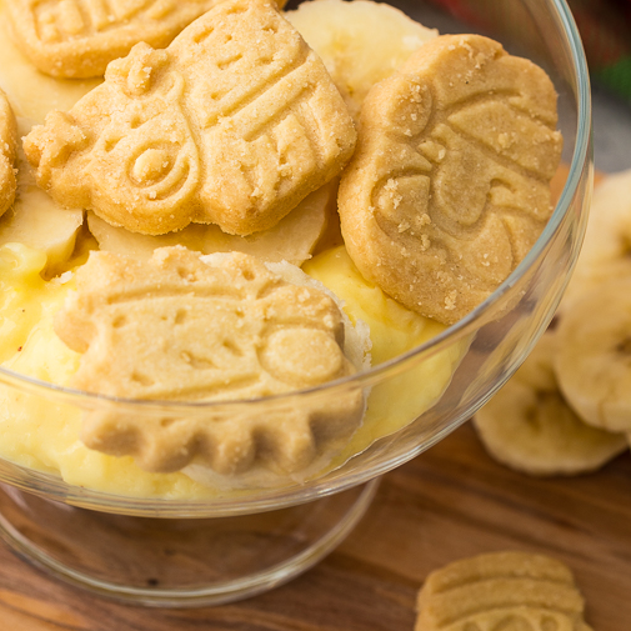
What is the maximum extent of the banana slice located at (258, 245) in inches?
1.2 inches end to end.
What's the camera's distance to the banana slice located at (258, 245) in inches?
About 10.4 inches.
